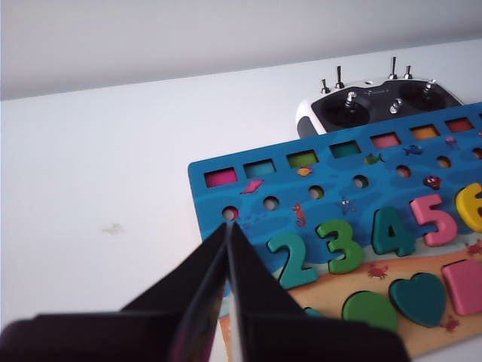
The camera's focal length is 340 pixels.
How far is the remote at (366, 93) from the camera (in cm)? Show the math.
True size: about 14.2 cm
Opposite edges: (298, 108), (432, 80)
Size in pixels = sqrt((432 - 298)^2 + (108 - 80)^2) = 137 px
Distance = focal length * true size / size in pixels = 340 * 14.2 / 137 = 35.2 cm
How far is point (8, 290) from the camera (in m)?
0.279
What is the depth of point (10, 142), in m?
0.423
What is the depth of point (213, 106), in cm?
47.1
